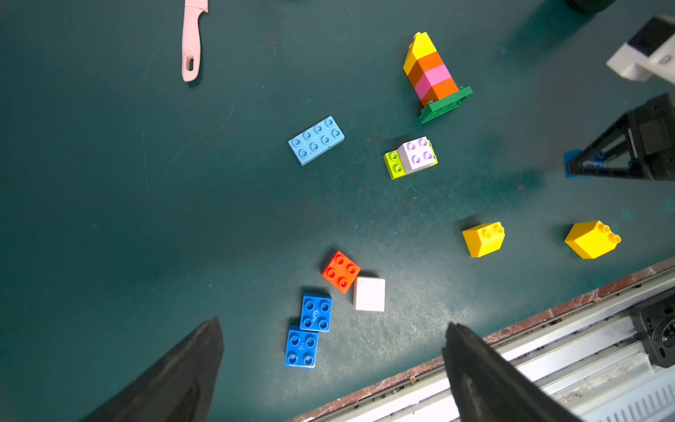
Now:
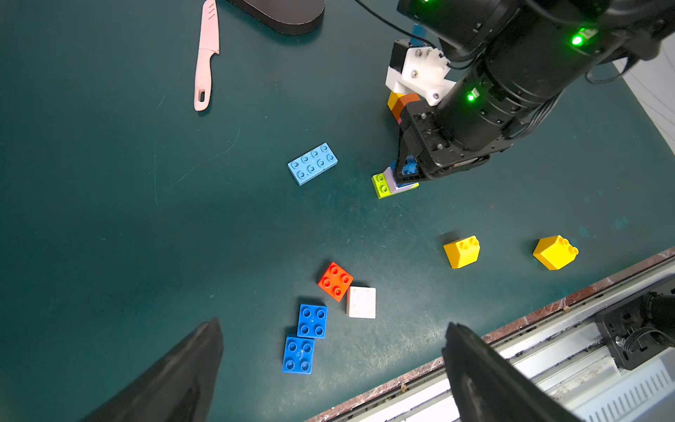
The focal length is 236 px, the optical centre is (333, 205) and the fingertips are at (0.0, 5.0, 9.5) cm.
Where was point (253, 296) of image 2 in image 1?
[254, 286]
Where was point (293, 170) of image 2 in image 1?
[294, 148]
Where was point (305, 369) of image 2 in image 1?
[308, 363]
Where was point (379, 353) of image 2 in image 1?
[388, 345]
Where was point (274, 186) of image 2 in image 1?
[274, 167]
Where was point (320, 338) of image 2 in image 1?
[325, 331]
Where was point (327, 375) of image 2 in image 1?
[333, 367]
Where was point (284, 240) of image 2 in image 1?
[285, 226]
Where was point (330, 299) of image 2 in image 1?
[336, 290]
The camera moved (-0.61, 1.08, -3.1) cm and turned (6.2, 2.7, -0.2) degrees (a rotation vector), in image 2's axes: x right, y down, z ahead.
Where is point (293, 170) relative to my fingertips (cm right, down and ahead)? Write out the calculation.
In image 1: (294, 148)
Lens distortion: small
Corrected for the turn = (294, 148) rotated by (-6.2, -2.7, 0.2) degrees = (284, 174)
Shift in x = 284 - 293 = -9 px, too small to triangulate
Depth by eye: about 31.6 cm
Right of the camera: about -5.4 cm
Down from the camera: about -4.4 cm
Offset = (right, down, depth) - fingertips = (-5.4, -4.4, 31.6) - (0.0, 5.0, 9.5) = (-5.4, -9.4, 22.1) cm
Would closing now pinch that exact spot? no
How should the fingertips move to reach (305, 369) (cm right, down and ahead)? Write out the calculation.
In image 1: (308, 363)
Lens distortion: small
Corrected for the turn = (308, 363) rotated by (-6.2, -2.7, 0.2) degrees = (293, 404)
Shift in y = 404 - 369 = 35 px
Pixels from centre = 404 - 205 = 199 px
Depth = (focal length * move down - pixels from centre * move ahead) / shift = (236 * 1.08 - 199 * (-3.1)) / 35 = (254.88 - (-616.9)) / 35 = 871.78 / 35 = 24.9 cm
Right of the camera: about -3.0 cm
Down from the camera: about 16.2 cm
Offset = (right, down, depth) - fingertips = (-3.0, 16.2, 24.9) - (0.0, 5.0, 9.5) = (-3.0, 11.2, 15.4) cm
Would closing now pinch that exact spot? no
